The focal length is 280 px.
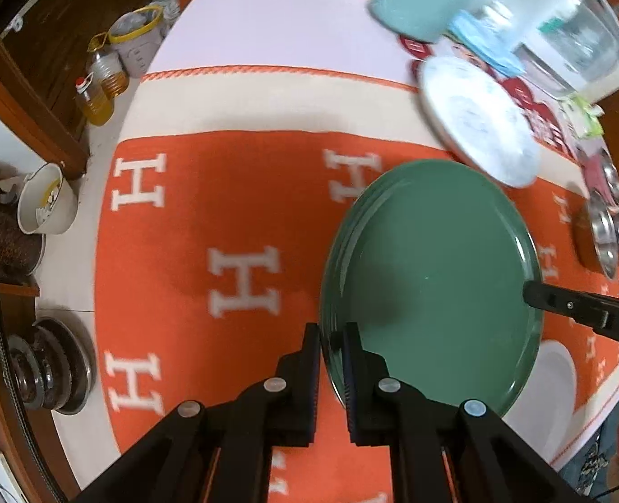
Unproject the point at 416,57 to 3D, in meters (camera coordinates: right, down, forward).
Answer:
(0.130, -0.246, 0.268)

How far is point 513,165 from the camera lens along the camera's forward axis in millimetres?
249

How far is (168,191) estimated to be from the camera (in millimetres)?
182

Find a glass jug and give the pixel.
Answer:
(572, 24)

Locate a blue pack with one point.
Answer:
[481,39]

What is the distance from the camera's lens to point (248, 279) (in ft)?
0.600

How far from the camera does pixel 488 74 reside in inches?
12.04

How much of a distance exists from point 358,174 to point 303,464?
0.231 metres

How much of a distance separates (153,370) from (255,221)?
12.8 cm

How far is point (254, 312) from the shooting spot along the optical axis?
180 mm

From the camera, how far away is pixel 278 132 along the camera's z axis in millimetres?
207

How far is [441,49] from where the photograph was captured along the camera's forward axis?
289 mm

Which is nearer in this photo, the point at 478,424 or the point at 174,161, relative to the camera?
the point at 478,424

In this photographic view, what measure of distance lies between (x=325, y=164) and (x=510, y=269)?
161 mm

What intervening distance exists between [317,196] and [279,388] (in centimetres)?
15.3

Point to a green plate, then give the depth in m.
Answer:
(431, 276), 0.144 m

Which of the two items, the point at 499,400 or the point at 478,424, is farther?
the point at 499,400

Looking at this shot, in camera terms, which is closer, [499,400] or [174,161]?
[499,400]

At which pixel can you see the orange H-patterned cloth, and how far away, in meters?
[220,209], 0.187 meters

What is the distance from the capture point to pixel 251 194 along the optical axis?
0.635 ft

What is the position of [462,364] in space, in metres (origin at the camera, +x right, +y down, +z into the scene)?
(0.092, 0.068, 0.140)

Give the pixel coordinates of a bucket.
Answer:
(45, 198)

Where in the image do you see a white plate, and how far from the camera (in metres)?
[477, 118], 0.260 metres
